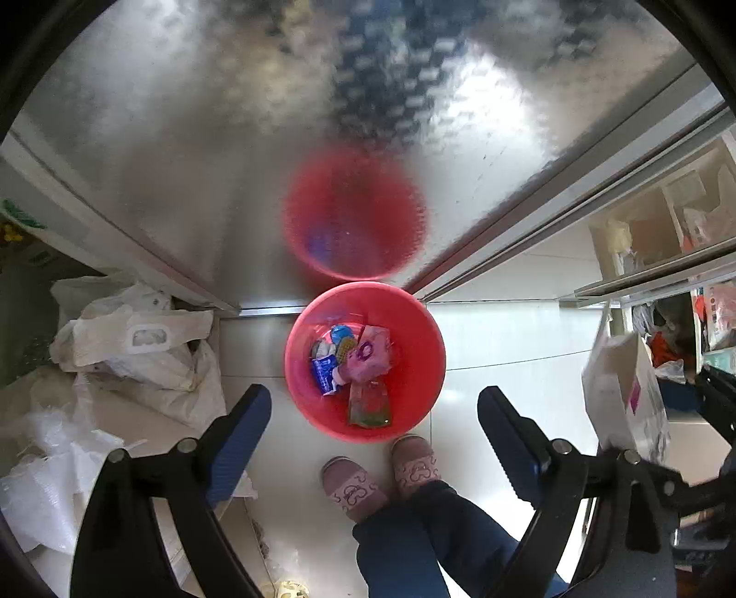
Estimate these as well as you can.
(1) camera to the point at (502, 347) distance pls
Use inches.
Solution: 27.2 inches
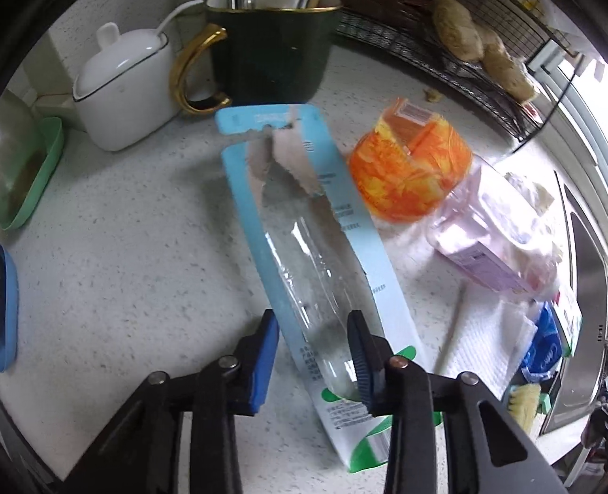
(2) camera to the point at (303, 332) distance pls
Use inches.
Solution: 4.4 inches
